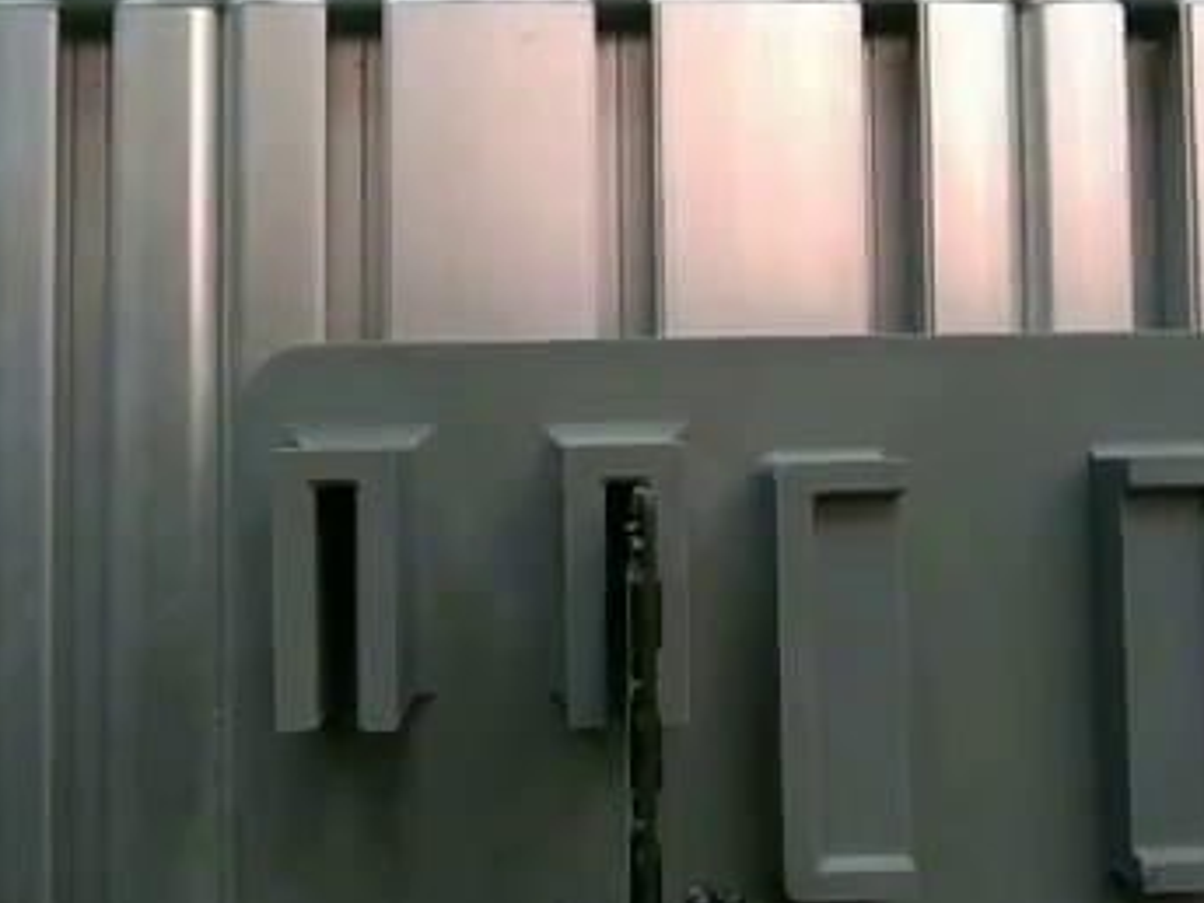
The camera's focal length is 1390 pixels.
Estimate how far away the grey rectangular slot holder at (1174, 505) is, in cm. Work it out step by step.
Physical size ≈ 5.9 cm
Opposite edges: (1172, 445), (1188, 889)
Apparent size = √((1188 − 1172)² + (889 − 445)²) = 444 px
Depth = focal length × physical size ÷ apparent size = 1390 × 5.9 ÷ 444 = 18.5 cm
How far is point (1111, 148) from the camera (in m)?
0.205
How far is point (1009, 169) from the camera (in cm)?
20.5
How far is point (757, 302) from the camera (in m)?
0.202
